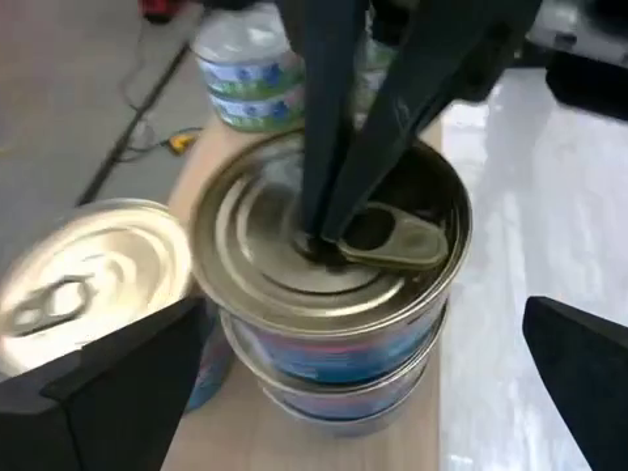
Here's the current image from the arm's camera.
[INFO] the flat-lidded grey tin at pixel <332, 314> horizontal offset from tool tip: Left by 0.9 centimetres
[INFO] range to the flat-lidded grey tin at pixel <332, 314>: 11.1 centimetres
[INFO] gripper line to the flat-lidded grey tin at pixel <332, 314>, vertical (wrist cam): Down by 0.1 centimetres
